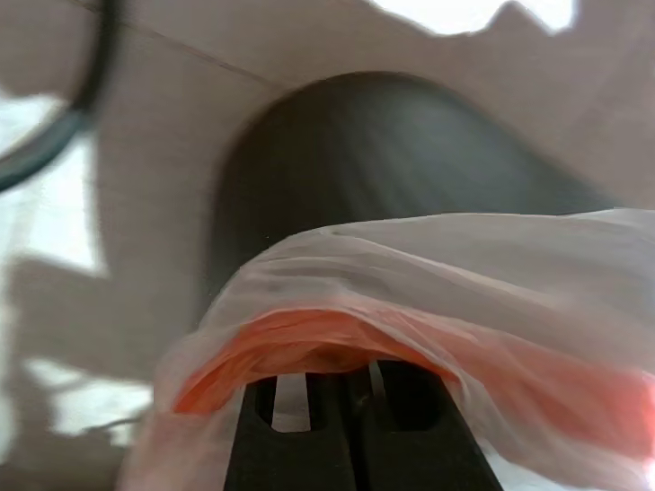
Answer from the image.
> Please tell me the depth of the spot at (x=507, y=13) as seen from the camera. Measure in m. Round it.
0.38 metres, roughly.
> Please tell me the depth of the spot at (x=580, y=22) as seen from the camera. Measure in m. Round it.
0.39 metres, roughly.
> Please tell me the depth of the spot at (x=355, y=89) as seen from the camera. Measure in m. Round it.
0.37 metres, roughly.
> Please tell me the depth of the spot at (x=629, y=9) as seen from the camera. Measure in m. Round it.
0.39 metres, roughly.
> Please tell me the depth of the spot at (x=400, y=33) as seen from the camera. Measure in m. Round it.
0.37 metres, roughly.
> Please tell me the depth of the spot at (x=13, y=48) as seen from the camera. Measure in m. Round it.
0.33 metres, roughly.
